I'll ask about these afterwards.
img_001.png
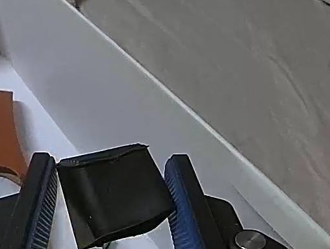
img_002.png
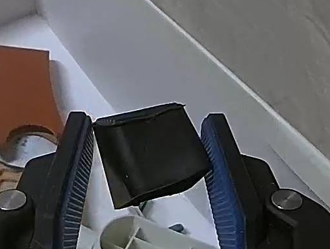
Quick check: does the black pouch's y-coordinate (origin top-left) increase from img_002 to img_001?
yes

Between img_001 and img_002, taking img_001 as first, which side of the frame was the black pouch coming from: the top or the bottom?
the bottom

